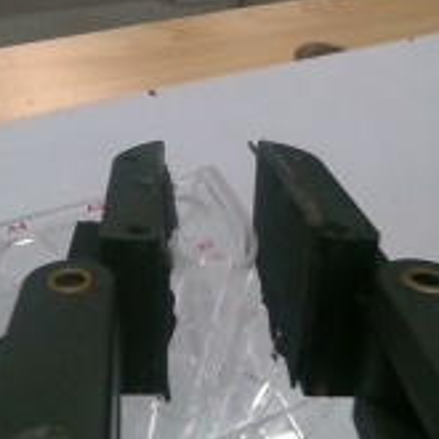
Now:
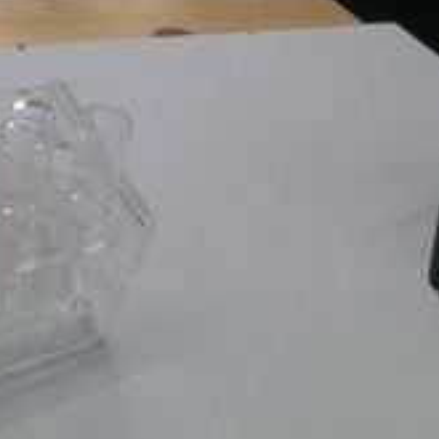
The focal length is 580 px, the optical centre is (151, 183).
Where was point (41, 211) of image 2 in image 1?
[208, 364]
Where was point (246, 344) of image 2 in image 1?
out of view
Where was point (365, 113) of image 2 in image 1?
out of view
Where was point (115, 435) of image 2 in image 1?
out of view
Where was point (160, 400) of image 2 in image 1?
out of view
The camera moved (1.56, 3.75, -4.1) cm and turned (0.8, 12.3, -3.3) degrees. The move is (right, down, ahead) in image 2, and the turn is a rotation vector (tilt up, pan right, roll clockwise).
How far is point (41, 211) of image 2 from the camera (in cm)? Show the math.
Same point in image 1: (208, 364)
Lens distortion: small
Without the rotation = (208, 364) rotated by (-0.8, -12.3, 3.3) degrees = (72, 373)
Shift in y = 373 - 211 = 162 px
Pixels from centre = 373 - 183 = 190 px
Depth = (focal length * move down - pixels from centre * move ahead) / shift = (580 * 3.75 - 190 * (-4.1)) / 162 = (2175 - (-779)) / 162 = 2954 / 162 = 18.2 cm
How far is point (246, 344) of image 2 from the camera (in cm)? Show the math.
Same point in image 1: out of view, so can't triangulate
Depth: about 25.4 cm
